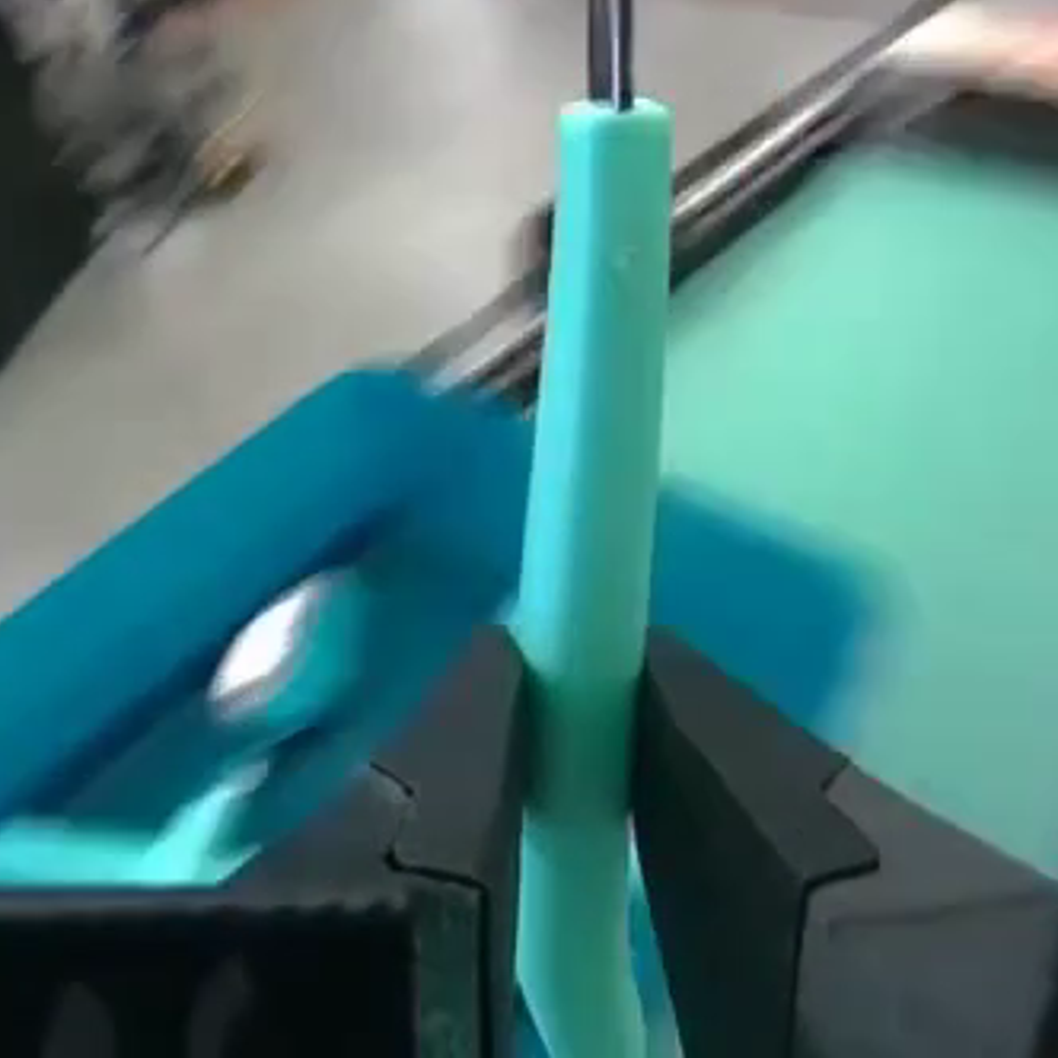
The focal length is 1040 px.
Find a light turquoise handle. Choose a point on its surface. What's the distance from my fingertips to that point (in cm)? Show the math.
Where the fingertips would meet: at (576, 674), depth ≈ 11.0 cm
Light turquoise handle: at (581, 607), depth ≈ 9.0 cm
Forward = object depth - fingertip depth = 9.0 - 11.0 = -2.0 cm
Right of the fingertips ≈ -0.1 cm
Down from the fingertips ≈ -0.9 cm
Straight-line distance = √(forward² + right² + down²) = √((-2.0)² + (-0.1)² + (-0.9)²) = 2.2 cm
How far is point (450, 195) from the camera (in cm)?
244.5
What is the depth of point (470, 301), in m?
2.085
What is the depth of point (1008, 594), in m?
0.303
